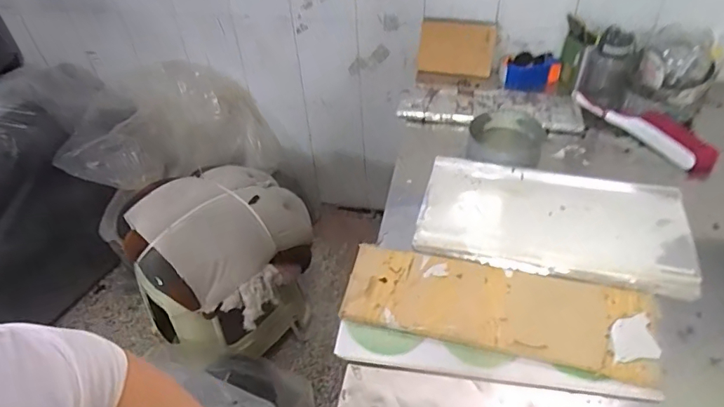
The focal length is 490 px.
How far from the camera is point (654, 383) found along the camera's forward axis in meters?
0.75

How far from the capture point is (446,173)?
3.636ft

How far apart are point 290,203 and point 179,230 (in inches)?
11.49

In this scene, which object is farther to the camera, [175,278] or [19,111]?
[19,111]

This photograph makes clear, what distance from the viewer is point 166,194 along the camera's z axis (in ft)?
4.26

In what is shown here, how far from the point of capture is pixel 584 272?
88.7cm

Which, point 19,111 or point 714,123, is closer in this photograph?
point 714,123

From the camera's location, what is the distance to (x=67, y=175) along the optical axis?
63.33 inches

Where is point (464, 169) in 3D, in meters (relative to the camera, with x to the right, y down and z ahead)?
(0.234, -0.078, 1.111)

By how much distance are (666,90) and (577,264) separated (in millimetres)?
614

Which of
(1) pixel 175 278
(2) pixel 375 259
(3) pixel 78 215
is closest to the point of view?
(2) pixel 375 259

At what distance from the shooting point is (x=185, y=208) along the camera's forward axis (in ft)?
4.17

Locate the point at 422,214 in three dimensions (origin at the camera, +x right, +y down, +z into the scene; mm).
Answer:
(127, 23, 1019)

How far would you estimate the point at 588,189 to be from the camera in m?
1.04

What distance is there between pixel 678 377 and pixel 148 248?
112.3 cm

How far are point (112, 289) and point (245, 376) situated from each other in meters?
0.86

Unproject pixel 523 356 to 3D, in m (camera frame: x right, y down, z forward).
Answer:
(0.256, 0.243, 0.775)

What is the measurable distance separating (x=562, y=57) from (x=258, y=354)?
4.036ft

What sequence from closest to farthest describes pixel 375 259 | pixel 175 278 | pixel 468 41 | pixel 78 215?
pixel 375 259, pixel 175 278, pixel 468 41, pixel 78 215

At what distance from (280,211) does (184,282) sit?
0.30m

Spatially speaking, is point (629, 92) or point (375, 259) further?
point (629, 92)

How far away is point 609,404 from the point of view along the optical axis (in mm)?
739

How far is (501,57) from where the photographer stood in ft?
4.74
